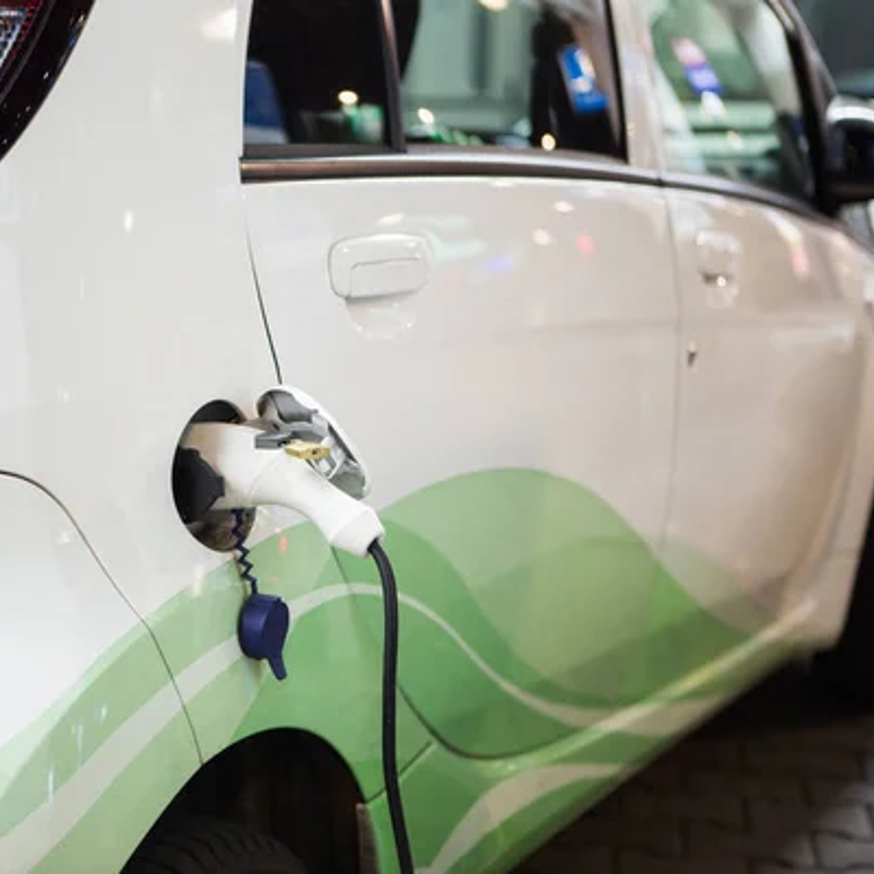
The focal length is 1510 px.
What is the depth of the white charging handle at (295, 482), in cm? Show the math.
Edges: (183, 450), (374, 511)
Actual size ~ 18.4 cm
Apparent size = sqrt((374 - 183)**2 + (511 - 450)**2) = 201 px
Depth = focal length * actual size / apparent size = 1510 * 18.4 / 201 = 138.2 cm
